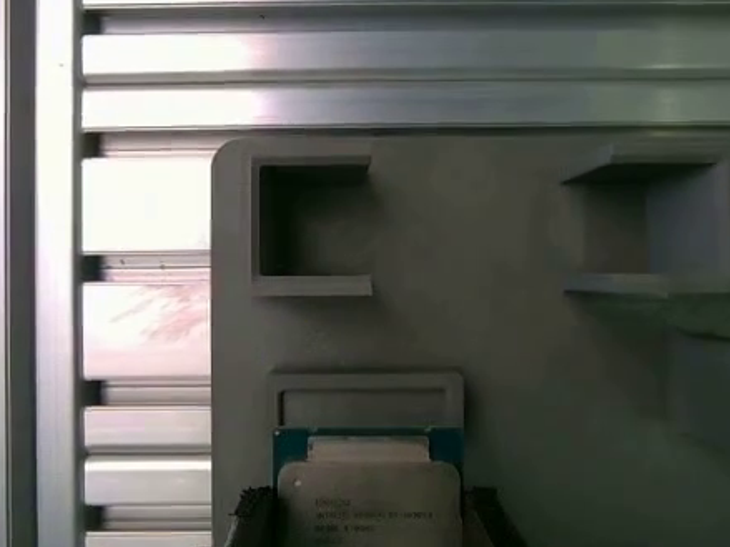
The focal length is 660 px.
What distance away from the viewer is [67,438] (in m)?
0.206

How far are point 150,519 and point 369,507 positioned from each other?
3.62 inches

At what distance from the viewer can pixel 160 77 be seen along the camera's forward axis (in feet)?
0.685

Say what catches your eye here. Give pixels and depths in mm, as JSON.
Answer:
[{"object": "fixture", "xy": [516, 344], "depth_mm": 207}, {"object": "cpu", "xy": [368, 532], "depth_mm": 154}]

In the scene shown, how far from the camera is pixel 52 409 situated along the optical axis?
0.676ft

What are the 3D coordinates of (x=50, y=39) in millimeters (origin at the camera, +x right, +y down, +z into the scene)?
(-102, -76, 205)

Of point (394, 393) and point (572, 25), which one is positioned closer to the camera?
point (394, 393)

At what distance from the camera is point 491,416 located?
206 mm

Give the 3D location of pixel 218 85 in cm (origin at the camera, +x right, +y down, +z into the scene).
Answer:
(-4.7, -6.1, 20.9)

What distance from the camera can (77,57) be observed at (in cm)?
20.6

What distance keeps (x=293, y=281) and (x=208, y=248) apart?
0.055m

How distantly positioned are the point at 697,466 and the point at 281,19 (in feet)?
0.632

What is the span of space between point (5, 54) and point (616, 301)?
209 millimetres

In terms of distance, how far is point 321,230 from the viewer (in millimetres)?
205

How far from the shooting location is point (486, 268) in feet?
0.676

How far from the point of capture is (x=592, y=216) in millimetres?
207
